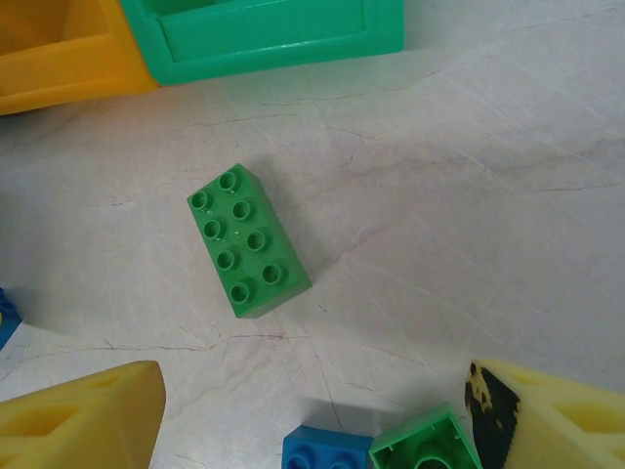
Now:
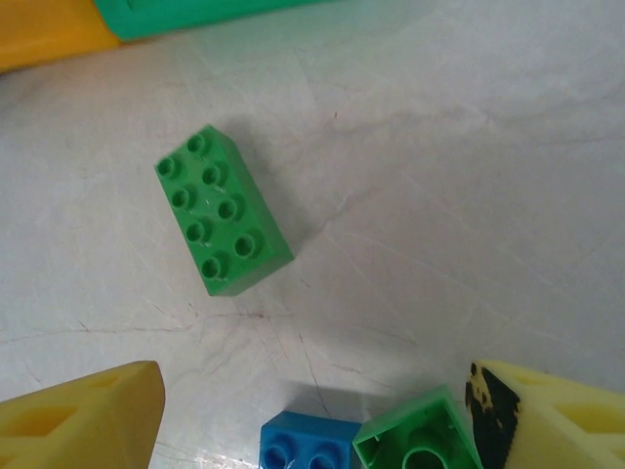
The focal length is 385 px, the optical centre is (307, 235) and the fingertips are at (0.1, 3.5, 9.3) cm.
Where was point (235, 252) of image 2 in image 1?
[263, 279]
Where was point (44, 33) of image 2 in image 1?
[91, 77]
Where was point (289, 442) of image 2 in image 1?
[310, 452]
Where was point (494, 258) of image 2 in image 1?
[491, 289]
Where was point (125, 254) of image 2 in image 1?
[152, 277]
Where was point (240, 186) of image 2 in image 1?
[267, 219]
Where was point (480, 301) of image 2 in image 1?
[480, 327]
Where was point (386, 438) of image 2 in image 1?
[398, 448]
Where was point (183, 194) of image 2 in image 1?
[214, 225]
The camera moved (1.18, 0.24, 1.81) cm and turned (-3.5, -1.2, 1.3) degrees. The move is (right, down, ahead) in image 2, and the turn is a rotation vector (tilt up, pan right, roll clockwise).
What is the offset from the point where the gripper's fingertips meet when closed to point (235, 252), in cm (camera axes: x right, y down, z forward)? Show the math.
In image 1: (263, 279)
Lens distortion: small
With the camera's turn undone = (263, 279) rotated by (3.5, 1.2, -1.3) degrees = (272, 256)
Disparity in x = 272 − 235 = 37 px
Pixels from centre = 272 − 307 = -35 px
Depth = (focal length × move right − pixels from centre × move ahead) / disparity = (385 × 1.18 − (-35) × 1.81) / 37 = (454.3 − (-63.35)) / 37 = 517.65 / 37 = 14.0 cm
Right of the camera = (x − centre x) × depth / focal length = (235 − 307) × 14.0 / 385 = -2.6 cm
Down from the camera = (y − centre y) × depth / focal length = (252 − 235) × 14.0 / 385 = 0.6 cm
Offset = (right, down, depth) − fingertips = (-2.6, 0.6, 14.0) − (0.1, 3.5, 9.3) = (-2.7, -2.9, 4.7) cm
If I closed now, would that point be between the fingertips? no
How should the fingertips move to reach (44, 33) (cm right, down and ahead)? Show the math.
In image 1: (91, 77)
Lens distortion: small
With the camera's turn undone = (91, 77) rotated by (3.5, 1.2, -1.3) degrees = (92, 56)
Disparity in x = 92 − 44 = 48 px
Pixels from centre = 92 − 307 = -215 px
Depth = (focal length × move right − pixels from centre × move ahead) / disparity = (385 × 1.18 − (-215) × 1.81) / 48 = (454.3 − (-389.15)) / 48 = 843.45 / 48 = 17.6 cm
Right of the camera ≈ -12.2 cm
Down from the camera ≈ -9.4 cm
Offset = (right, down, depth) − fingertips = (-12.2, -9.4, 17.6) − (0.1, 3.5, 9.3) = (-12.3, -12.9, 8.3) cm
If I closed now, would that point be between the fingertips? no
